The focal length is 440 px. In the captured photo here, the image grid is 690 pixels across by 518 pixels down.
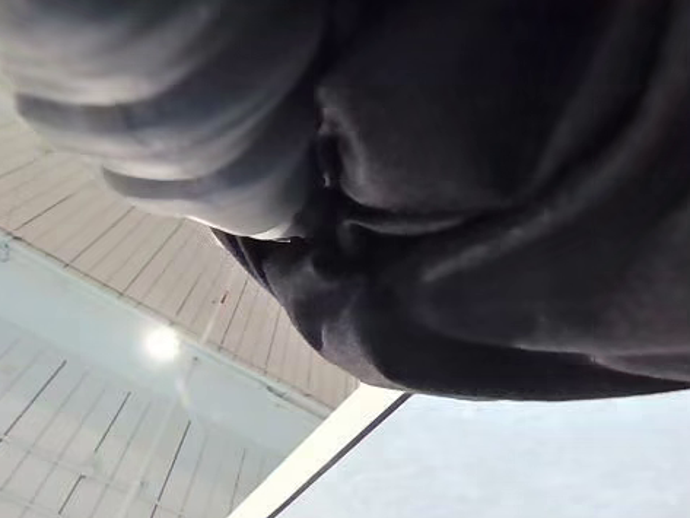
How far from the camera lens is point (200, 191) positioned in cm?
6.5

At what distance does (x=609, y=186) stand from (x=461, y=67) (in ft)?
0.087

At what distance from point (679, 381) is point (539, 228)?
0.039 metres

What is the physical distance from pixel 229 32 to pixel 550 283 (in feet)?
0.187

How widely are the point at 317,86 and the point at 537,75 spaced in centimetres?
3.0

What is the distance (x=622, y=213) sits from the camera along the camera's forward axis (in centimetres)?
6.7

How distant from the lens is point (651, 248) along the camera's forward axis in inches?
2.57

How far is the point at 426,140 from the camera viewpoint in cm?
6.6

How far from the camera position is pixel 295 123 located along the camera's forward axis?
0.208ft

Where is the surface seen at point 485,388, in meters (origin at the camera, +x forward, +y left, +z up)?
(0.073, -0.022, -0.021)

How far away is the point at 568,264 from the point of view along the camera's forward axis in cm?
7.0

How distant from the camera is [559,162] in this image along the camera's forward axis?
2.67 inches

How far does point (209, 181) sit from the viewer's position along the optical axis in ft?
0.209

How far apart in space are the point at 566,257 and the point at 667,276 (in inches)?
0.48

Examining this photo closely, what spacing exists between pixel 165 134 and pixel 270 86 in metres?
0.015

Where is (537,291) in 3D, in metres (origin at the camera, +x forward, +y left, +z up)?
(0.071, -0.029, -0.005)

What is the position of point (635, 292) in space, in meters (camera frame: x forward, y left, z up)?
(0.067, -0.041, -0.005)

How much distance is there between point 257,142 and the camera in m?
0.061
